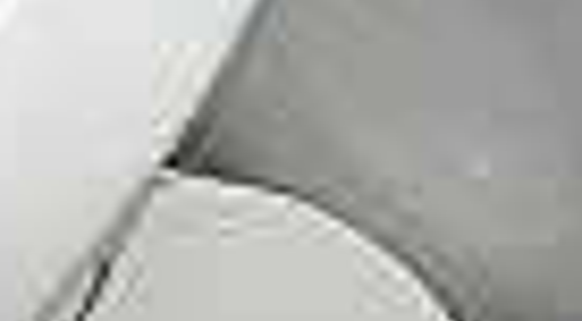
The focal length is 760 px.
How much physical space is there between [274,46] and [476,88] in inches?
6.73

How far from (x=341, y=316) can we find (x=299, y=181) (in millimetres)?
150

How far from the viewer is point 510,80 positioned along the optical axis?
1.803 feet

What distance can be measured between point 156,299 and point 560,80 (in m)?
0.353

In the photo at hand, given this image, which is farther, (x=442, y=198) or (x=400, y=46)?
(x=442, y=198)

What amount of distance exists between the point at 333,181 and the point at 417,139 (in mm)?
125

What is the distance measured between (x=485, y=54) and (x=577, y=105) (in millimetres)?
80

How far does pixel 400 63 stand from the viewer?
23.06 inches

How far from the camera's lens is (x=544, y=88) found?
1.774 ft

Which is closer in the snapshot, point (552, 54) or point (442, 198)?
point (552, 54)

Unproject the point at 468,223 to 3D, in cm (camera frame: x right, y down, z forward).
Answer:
(16.9, 6.1, 70.8)

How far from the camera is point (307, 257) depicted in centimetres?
69.2

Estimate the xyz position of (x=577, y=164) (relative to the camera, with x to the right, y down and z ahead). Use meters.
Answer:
(0.232, 0.003, 0.585)

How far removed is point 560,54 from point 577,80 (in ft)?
0.084

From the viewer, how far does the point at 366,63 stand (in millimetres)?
602

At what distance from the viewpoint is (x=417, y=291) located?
73.7cm

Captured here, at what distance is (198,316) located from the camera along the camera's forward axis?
0.627 meters

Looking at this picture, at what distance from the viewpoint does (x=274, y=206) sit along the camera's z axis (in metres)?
0.691

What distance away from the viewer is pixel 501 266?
0.737 metres

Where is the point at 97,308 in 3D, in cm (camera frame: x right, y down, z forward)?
(-14.0, 11.0, 59.6)
